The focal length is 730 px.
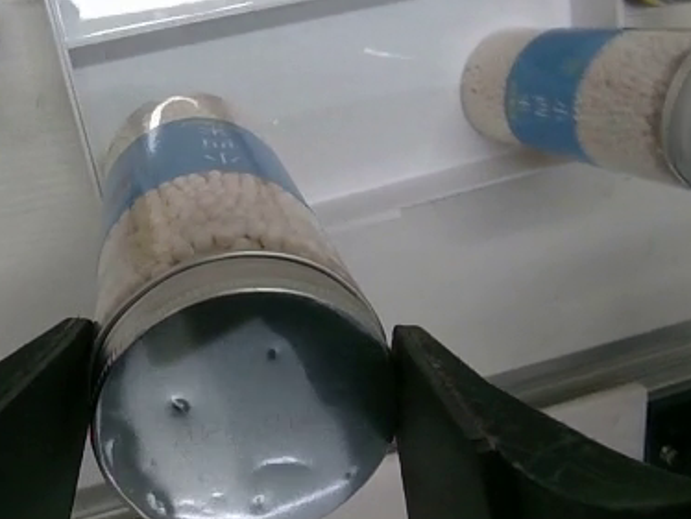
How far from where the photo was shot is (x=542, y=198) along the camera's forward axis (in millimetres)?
428

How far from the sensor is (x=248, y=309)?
123mm

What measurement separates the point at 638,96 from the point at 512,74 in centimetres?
8.1

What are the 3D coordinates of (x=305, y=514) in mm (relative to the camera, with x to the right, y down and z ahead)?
(-8, 50, 141)

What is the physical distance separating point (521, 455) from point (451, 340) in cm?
35.6

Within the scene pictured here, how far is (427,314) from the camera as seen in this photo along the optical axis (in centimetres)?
42.3

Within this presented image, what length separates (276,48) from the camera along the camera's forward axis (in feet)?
1.126

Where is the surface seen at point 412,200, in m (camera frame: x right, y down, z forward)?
(0.034, -0.031, 0.381)

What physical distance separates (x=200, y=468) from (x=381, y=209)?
0.259m

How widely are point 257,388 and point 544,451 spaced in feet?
0.190

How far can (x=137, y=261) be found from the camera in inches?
5.56

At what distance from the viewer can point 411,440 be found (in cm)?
12.7

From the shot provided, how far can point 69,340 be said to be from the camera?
0.126m

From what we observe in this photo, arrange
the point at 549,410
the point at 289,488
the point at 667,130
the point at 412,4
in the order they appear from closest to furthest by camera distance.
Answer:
the point at 289,488, the point at 667,130, the point at 412,4, the point at 549,410

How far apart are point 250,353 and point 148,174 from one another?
0.074m

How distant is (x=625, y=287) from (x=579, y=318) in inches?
1.42

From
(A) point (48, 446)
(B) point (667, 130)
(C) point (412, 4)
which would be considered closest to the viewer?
(A) point (48, 446)

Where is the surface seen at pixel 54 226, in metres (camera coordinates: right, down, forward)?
(-0.138, -0.016, 0.333)

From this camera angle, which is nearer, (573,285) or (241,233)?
(241,233)

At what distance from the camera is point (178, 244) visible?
0.457ft

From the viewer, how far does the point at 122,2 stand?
12.24 inches

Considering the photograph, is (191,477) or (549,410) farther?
(549,410)

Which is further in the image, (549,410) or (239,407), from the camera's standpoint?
(549,410)
